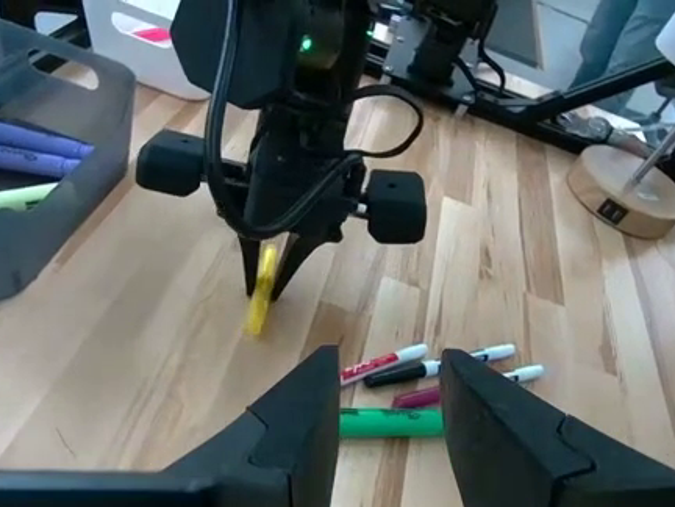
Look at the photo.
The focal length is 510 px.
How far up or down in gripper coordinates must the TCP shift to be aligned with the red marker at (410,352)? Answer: Down by 122 mm
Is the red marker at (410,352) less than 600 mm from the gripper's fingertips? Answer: Yes
